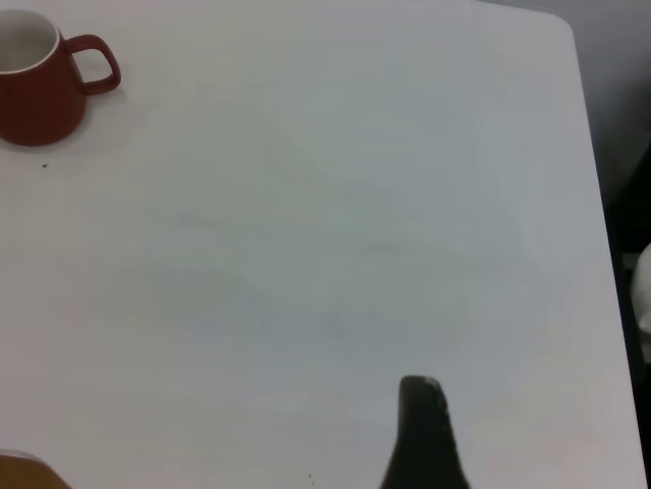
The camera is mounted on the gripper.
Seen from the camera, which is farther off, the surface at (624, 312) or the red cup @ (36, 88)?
surface at (624, 312)
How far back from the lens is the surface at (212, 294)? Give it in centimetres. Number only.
49
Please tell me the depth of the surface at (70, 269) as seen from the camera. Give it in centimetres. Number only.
49
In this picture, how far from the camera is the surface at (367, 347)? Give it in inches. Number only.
19
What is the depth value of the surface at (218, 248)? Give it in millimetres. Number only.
515
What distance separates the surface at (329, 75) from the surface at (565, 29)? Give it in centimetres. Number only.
28
